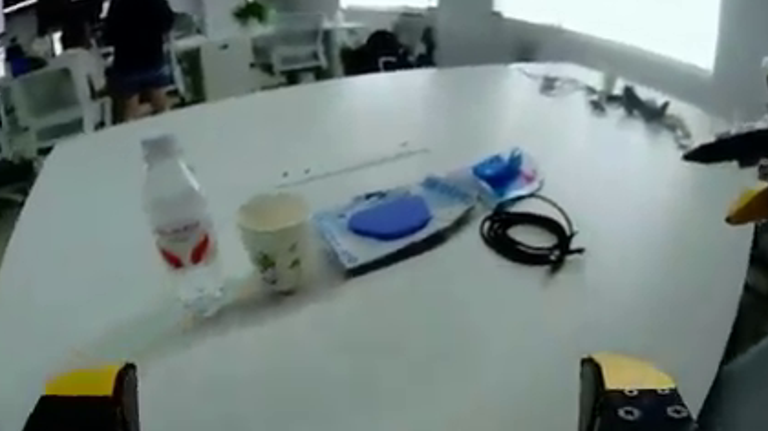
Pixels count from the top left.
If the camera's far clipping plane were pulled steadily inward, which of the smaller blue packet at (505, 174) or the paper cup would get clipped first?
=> the smaller blue packet
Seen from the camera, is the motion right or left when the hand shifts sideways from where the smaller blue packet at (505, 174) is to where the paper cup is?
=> left
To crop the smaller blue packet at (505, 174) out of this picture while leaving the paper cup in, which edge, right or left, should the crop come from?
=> right
